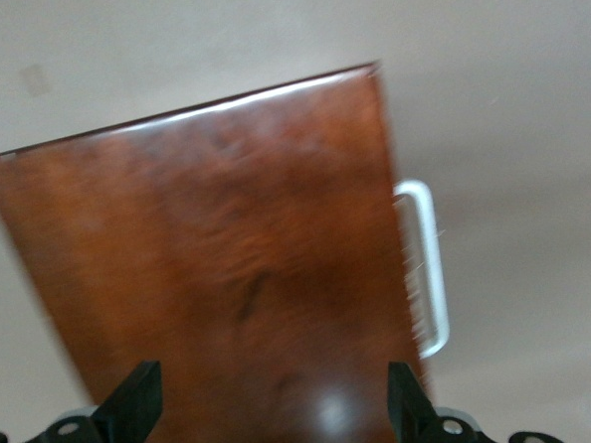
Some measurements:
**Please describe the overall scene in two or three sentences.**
A glossy, reddish-brown object with a wood-like surface appears at a tilt against a plain, pale background. A light-coloured handle is attached to its right side, and a bright reflection is visible near its lower part. Two black gripper fingers extend into view from the bottom of the slightly blurred image.

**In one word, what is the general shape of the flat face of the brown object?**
Rectangular

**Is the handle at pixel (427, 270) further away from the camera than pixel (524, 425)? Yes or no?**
no

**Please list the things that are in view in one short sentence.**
The view contains a glossy brown wood-like object, a pale handle, two black gripper fingers and a plain light surface.

